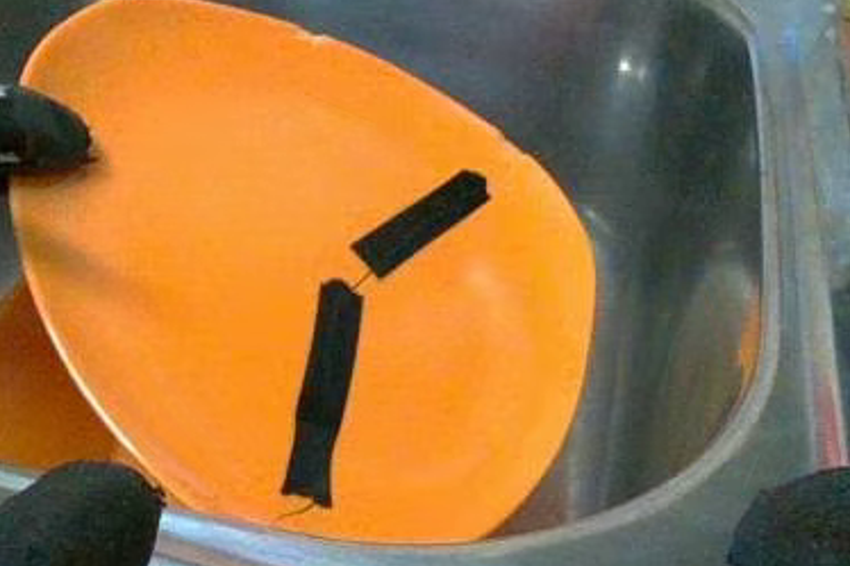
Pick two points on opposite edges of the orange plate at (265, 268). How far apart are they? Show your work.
True size: about 19.8 cm
Edges: (13, 219), (589, 332)
Size in pixels = sqrt((589 - 13)^2 + (332 - 219)^2) = 587 px
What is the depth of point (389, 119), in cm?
38.3
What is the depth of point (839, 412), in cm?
19.8
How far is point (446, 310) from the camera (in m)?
0.347
